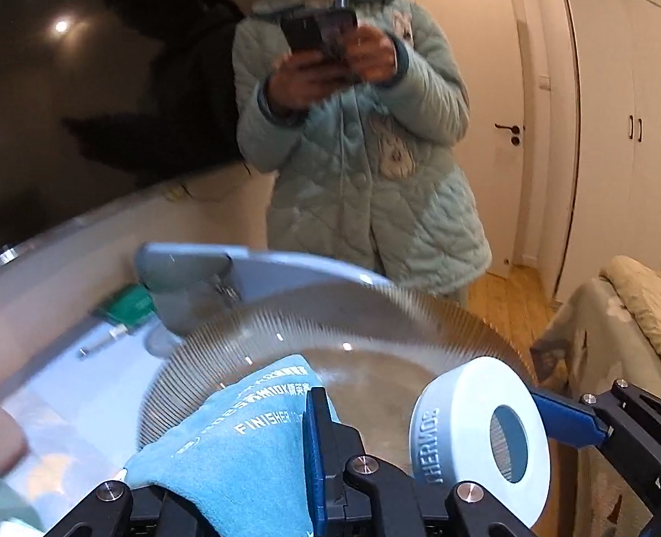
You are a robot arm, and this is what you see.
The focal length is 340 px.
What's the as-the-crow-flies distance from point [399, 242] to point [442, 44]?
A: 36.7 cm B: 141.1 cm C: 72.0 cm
A
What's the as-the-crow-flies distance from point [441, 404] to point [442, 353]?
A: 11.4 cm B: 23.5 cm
B
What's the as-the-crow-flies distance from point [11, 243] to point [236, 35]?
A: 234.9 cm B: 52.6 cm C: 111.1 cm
B
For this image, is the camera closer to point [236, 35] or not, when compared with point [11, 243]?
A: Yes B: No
B
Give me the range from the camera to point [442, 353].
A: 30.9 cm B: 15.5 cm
A
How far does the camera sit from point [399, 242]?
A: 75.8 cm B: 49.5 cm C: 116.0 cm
B
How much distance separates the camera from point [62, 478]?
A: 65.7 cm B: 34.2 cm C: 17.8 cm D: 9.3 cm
C
